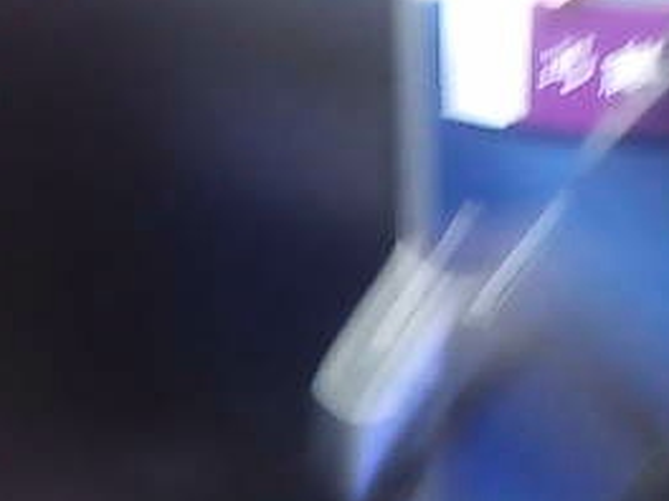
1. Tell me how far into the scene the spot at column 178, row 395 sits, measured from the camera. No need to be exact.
50 centimeters
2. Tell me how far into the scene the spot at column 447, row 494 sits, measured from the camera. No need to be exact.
95 centimeters
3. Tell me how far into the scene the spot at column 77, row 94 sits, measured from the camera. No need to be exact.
43 centimeters
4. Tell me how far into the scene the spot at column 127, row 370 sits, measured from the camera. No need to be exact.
47 centimeters
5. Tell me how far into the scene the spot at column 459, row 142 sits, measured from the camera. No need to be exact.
82 centimeters
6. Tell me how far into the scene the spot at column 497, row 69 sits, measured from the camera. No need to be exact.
78 centimeters
